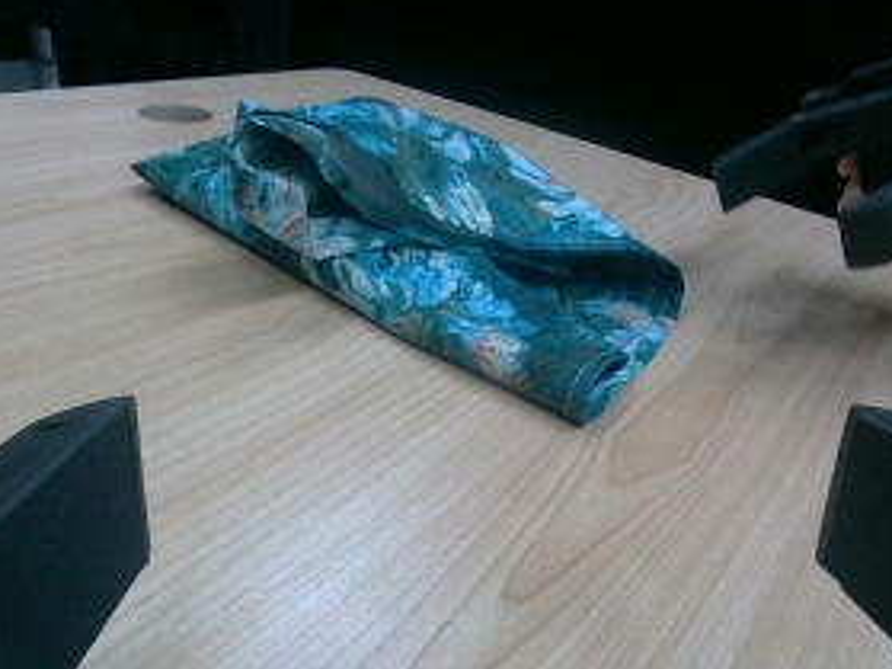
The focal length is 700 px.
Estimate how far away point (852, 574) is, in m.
0.086
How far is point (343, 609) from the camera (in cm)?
15.5
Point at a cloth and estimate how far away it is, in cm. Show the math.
Location: (436, 235)
Opposite edges: (237, 115), (650, 358)
Span in pixels = √((650 - 237)² + (358 - 115)²) = 479 px
Real span ≈ 17.9 cm
Distance from the camera = focal length · real span / span in pixels = 700 · 17.9 / 479 = 26.2 cm
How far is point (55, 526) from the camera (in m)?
0.071
